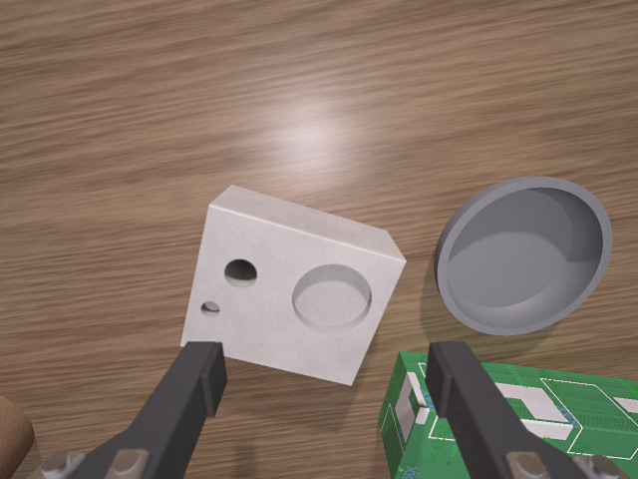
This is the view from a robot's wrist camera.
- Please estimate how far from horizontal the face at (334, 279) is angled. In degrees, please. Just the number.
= 0
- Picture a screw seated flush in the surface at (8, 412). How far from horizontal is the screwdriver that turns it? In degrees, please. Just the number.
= 7
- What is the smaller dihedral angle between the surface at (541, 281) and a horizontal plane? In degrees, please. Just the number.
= 0
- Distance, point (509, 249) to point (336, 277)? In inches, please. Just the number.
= 3.6
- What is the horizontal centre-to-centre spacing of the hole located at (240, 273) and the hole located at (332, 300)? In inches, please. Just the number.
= 1.5
